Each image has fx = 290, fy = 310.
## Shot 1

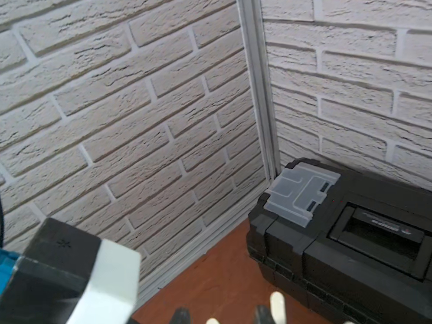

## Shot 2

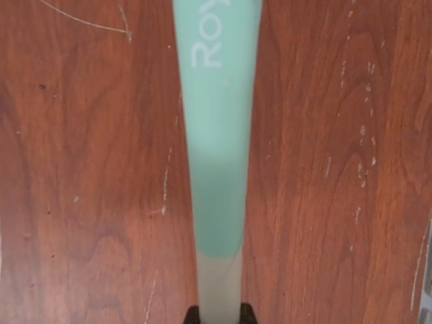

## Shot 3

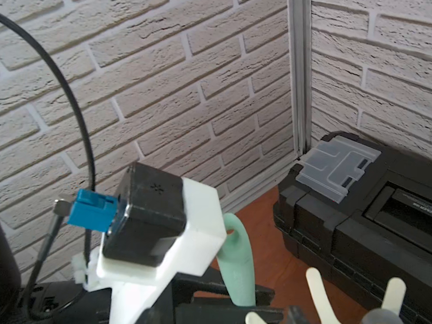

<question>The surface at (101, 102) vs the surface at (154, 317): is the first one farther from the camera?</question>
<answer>yep</answer>
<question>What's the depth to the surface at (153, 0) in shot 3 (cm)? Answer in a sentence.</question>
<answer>The surface at (153, 0) in shot 3 sits about 47.0cm away.</answer>
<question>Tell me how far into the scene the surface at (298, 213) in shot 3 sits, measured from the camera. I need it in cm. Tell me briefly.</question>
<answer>Somewhere near 47.0cm.</answer>
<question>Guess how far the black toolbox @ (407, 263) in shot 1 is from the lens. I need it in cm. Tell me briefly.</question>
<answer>Looks like 37.6cm.</answer>
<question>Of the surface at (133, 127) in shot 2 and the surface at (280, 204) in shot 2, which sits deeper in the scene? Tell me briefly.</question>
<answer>The surface at (280, 204) in shot 2, I'd say.</answer>
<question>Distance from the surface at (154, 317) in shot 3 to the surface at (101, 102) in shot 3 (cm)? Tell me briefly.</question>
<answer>About 47.4cm apart.</answer>
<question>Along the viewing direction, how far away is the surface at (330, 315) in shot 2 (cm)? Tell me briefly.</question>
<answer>About 18.3cm from the camera.</answer>
